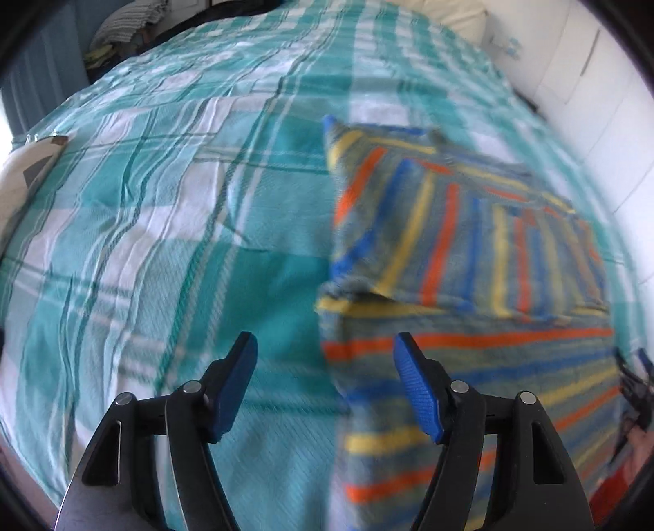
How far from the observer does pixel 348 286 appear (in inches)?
5.88

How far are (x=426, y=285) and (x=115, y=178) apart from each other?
293 mm

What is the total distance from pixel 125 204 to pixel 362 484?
0.262 m

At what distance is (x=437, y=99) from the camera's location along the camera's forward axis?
316mm

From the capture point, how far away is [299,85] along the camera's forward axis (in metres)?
0.280

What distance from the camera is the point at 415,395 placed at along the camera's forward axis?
82 mm

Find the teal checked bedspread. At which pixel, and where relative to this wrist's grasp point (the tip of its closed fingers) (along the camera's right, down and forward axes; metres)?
(163, 204), offset (-0.126, -0.088, 0.034)

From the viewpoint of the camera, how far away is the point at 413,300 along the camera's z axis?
151 mm

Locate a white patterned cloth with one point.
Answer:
(29,175)

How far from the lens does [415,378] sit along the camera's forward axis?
0.085 meters

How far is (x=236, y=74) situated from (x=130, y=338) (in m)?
0.417

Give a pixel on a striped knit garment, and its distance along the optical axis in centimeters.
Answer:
[462,253], 17.3 centimeters

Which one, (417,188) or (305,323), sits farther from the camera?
(417,188)

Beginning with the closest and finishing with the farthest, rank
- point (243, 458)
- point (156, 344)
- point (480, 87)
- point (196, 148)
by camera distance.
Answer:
1. point (243, 458)
2. point (156, 344)
3. point (196, 148)
4. point (480, 87)

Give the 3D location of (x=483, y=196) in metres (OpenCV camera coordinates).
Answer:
(0.164, -0.077, 0.213)

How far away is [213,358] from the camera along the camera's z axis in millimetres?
123

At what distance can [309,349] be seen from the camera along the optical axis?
13.3 cm

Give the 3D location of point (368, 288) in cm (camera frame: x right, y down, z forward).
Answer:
(2.7, 1.0, 15.1)

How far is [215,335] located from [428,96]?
0.440m

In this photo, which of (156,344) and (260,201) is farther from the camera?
(260,201)
